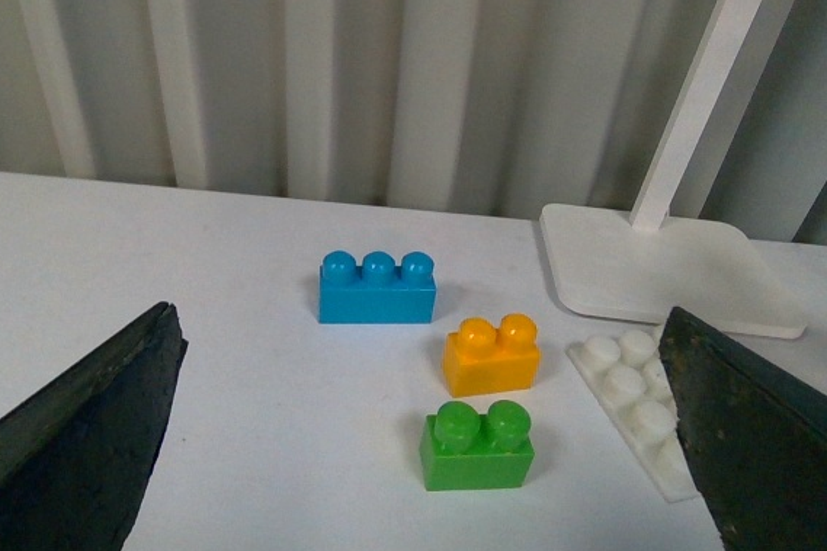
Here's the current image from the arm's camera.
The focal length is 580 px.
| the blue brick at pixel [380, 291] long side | 95 mm. |
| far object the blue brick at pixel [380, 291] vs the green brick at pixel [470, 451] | The blue brick. |
